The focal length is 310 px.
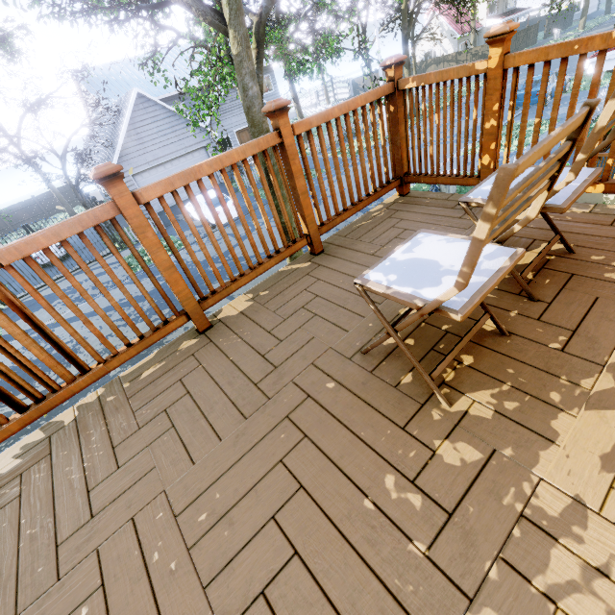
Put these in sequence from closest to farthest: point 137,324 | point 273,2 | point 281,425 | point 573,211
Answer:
point 281,425
point 573,211
point 273,2
point 137,324

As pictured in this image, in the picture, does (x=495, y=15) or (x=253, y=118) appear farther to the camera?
(x=495, y=15)

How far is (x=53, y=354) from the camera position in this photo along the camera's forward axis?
34.8 feet

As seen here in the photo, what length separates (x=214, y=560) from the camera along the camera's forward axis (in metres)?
1.06

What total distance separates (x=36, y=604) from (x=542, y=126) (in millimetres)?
21004

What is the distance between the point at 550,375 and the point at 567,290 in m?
0.59

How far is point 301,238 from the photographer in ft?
7.97

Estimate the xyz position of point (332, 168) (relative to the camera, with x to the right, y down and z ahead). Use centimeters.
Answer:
(156, -883, 1956)

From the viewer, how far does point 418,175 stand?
9.25ft

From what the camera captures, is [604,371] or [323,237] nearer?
[604,371]

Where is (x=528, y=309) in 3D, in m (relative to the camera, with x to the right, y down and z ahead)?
(1.10, 0.01, 1.54)

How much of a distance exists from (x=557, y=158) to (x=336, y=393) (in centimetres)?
116

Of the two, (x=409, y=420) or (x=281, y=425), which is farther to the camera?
(x=281, y=425)

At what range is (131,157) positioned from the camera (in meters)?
17.7

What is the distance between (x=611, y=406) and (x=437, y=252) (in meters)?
0.82

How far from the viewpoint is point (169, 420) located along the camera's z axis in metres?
1.60

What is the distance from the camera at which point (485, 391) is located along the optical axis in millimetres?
1267

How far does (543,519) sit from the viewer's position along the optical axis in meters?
0.91

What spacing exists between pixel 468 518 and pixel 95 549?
1.37 metres

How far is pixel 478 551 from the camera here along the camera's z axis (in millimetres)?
899

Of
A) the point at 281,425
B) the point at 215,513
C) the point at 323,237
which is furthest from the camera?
the point at 323,237

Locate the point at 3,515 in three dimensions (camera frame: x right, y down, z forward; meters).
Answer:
(-1.40, 0.96, 1.42)

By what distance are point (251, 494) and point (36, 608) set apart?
2.68 feet
